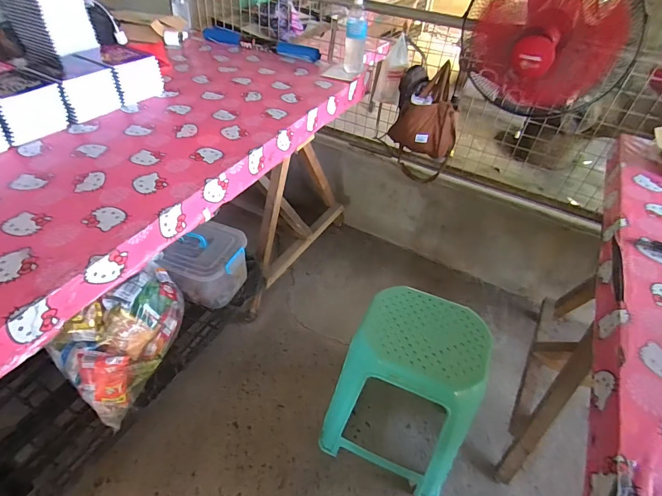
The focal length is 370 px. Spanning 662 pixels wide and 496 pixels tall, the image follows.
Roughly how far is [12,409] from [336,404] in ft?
3.101

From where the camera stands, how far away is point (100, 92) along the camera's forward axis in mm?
1123

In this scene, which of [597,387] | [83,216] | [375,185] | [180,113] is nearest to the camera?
[597,387]

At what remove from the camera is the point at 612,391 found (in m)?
0.590

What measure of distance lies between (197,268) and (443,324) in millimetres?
767

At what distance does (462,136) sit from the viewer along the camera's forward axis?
1.603 m

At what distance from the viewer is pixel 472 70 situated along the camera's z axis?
4.613 ft

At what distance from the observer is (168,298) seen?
1087 mm

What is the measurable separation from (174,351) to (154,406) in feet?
1.130

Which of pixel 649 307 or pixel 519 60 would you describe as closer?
pixel 649 307

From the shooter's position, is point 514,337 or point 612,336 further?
point 514,337

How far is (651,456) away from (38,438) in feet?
4.412

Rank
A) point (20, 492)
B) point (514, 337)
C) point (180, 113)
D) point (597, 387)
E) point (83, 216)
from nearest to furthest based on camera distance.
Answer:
1. point (597, 387)
2. point (83, 216)
3. point (20, 492)
4. point (180, 113)
5. point (514, 337)

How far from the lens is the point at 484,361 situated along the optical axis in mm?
911

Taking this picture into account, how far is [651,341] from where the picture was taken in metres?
0.639

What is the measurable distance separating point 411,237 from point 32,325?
70.03 inches

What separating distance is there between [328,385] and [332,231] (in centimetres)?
93.8

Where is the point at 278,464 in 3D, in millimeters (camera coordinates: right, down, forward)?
(-180, 746, 1258)

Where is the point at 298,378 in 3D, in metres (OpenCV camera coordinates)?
(-0.134, 0.532, 1.497)

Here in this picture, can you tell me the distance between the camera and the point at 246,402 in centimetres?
141.2

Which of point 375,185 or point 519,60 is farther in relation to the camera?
point 375,185

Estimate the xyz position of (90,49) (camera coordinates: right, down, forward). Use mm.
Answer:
(-845, -698, 1285)

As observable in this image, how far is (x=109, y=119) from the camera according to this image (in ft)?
3.742
